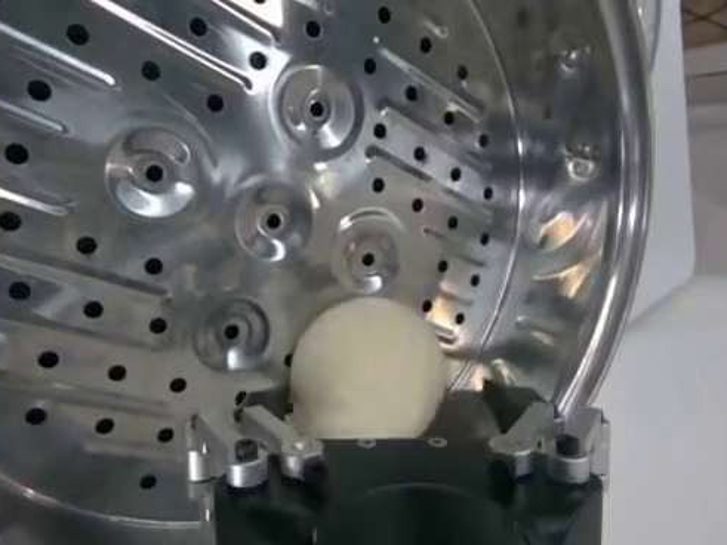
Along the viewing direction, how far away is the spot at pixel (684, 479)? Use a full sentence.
The camera's distance to the spot at pixel (684, 479) comes out to 405 mm.

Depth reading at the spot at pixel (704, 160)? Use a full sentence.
The distance from the camera to the spot at pixel (704, 160) is 972 mm.

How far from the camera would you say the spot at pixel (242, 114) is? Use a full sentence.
Seen from the camera, the spot at pixel (242, 114) lies at a depth of 201 mm.

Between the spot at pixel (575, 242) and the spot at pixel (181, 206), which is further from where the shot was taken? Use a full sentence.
Looking at the spot at pixel (181, 206) and the spot at pixel (575, 242), the one further back is the spot at pixel (575, 242).

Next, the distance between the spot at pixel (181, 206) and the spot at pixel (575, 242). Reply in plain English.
Straight-line distance, the spot at pixel (181, 206) to the spot at pixel (575, 242): 184 mm.

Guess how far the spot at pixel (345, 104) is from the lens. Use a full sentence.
From the viewpoint of this photo, the spot at pixel (345, 104) is 219 mm away.

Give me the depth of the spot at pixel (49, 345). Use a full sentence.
Along the camera's viewing axis, the spot at pixel (49, 345) is 183 mm out.

